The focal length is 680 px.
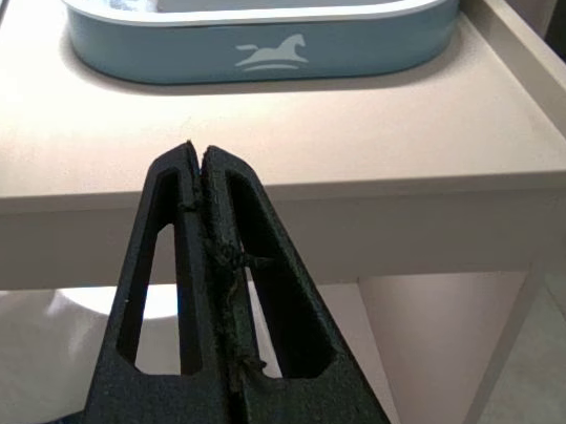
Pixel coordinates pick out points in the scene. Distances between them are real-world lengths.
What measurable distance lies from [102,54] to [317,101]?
0.581ft

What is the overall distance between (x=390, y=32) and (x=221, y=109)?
5.63 inches

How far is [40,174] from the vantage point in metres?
0.453

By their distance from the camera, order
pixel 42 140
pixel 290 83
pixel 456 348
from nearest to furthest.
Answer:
pixel 42 140 → pixel 290 83 → pixel 456 348

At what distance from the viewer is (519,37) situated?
0.570 m

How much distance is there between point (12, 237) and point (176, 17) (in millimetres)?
210

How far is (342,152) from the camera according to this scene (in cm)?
49.4

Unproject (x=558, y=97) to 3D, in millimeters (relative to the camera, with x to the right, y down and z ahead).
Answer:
(188, -81, 526)

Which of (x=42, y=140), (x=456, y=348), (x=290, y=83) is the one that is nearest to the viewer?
(x=42, y=140)

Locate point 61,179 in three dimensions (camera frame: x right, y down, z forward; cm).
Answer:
(-15.2, -2.2, 44.9)

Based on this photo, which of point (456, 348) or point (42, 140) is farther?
point (456, 348)

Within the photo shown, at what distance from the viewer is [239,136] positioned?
499 millimetres

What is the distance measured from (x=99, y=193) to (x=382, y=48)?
0.837 feet

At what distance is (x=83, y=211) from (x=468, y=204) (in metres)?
0.265

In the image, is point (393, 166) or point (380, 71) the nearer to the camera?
point (393, 166)

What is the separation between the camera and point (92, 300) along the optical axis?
0.680 m

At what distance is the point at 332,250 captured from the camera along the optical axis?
0.511 meters

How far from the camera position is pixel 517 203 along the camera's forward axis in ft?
1.678

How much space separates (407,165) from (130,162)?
0.189 meters

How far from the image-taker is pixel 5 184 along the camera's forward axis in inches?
17.44

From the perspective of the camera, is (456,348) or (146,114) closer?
(146,114)

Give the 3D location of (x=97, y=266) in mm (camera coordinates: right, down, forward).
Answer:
(-136, 40, 484)

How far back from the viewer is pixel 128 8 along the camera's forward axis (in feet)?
1.886
